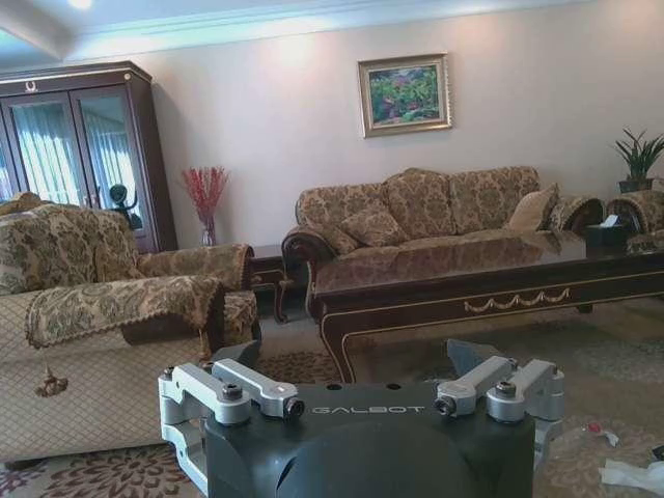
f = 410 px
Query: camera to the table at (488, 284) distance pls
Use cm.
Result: Approximately 170 cm
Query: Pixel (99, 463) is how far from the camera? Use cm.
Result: Approximately 152 cm
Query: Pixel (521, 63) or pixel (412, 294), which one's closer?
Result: Pixel (412, 294)
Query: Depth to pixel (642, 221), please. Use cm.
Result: Approximately 251 cm
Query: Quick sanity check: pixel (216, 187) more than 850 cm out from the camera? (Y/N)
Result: N
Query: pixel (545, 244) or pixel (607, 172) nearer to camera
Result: Pixel (545, 244)
